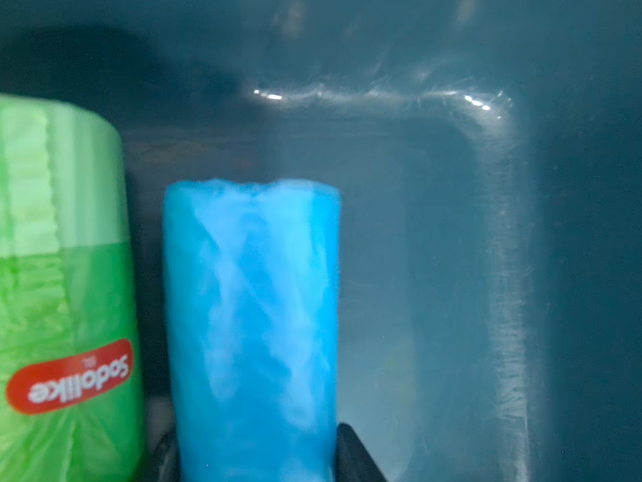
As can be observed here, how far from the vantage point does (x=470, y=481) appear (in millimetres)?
160

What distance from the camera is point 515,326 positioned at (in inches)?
6.37

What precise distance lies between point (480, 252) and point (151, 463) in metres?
0.14

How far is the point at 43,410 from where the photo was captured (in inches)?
2.17

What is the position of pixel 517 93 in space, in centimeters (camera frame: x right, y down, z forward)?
(6.7, -4.9, 13.8)

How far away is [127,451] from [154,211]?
0.205 feet

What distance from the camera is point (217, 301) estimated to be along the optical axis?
0.07 meters

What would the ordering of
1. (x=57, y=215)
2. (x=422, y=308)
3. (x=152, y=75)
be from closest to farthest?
1. (x=57, y=215)
2. (x=152, y=75)
3. (x=422, y=308)

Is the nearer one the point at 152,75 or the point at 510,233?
the point at 152,75

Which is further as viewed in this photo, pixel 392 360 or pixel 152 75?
pixel 392 360

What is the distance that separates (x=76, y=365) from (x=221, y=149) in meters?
0.07

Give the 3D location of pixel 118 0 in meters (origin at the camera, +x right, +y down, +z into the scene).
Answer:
(-0.046, -0.052, 0.070)

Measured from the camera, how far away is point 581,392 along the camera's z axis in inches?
5.74

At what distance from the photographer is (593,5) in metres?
0.10

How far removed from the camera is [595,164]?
128 mm

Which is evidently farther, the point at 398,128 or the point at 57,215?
the point at 398,128

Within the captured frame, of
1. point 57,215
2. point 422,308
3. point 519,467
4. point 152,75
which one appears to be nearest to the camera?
point 57,215

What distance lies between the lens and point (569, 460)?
152mm

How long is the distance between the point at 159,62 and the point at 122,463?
0.10m

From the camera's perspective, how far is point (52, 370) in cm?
5.6

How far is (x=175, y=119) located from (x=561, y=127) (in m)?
0.13

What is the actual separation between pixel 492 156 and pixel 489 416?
10.0 cm

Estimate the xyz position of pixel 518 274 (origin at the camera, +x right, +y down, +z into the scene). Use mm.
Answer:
(78, 13, 159)
